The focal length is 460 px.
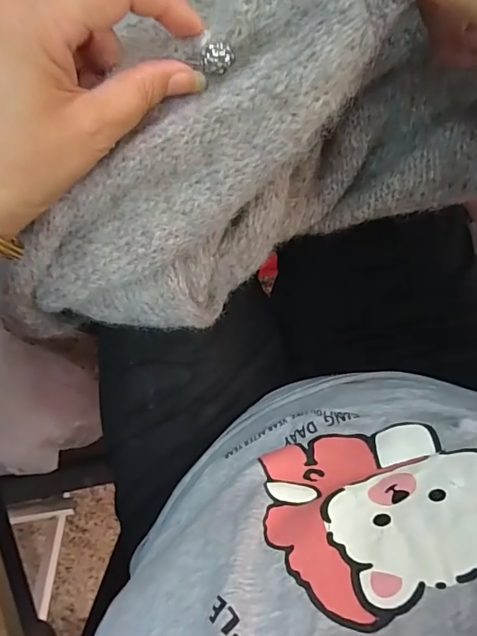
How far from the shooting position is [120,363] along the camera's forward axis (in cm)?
33.9

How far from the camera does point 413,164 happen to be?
264 mm

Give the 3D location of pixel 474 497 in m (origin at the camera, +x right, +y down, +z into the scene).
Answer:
(0.100, 0.076, 0.196)

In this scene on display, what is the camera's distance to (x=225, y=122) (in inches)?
7.88

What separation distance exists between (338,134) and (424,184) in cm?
5.9

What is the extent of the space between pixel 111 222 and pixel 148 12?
0.311ft

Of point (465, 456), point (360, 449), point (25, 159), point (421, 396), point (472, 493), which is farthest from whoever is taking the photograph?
point (421, 396)

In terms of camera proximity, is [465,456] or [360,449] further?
[360,449]

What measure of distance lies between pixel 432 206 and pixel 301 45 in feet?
0.453

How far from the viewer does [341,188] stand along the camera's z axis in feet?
0.950

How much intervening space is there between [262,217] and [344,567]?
0.573 ft

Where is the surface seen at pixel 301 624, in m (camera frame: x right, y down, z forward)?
(0.023, 0.115, 0.173)

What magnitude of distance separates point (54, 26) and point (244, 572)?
216 millimetres

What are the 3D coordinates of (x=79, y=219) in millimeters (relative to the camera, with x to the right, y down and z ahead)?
(-78, -49, 228)

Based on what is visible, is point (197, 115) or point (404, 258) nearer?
point (197, 115)

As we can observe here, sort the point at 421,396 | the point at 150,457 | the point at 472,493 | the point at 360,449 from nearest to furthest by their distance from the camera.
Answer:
the point at 472,493
the point at 360,449
the point at 421,396
the point at 150,457

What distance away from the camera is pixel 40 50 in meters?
0.156

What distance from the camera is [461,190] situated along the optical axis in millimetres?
264

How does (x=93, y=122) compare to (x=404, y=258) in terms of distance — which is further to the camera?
(x=404, y=258)

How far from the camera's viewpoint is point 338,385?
338mm

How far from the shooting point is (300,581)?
0.612 feet

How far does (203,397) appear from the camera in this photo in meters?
0.337

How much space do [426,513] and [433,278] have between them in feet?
0.656
